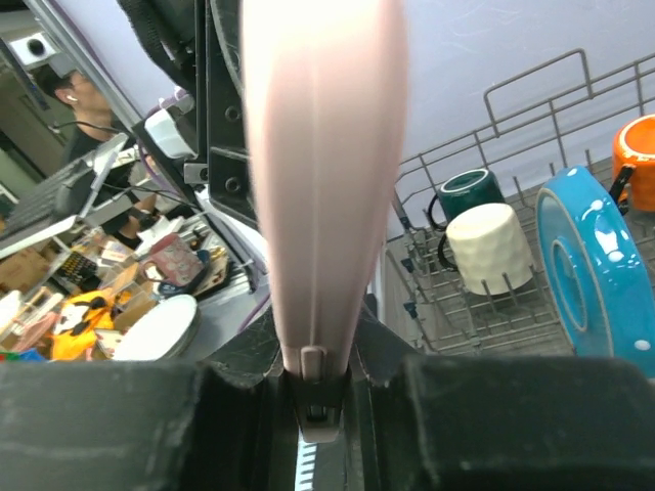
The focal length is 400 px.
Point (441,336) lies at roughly 52.2 cm from the camera.
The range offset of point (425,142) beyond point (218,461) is 66.6 cm.
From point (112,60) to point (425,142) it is 55.4 cm.
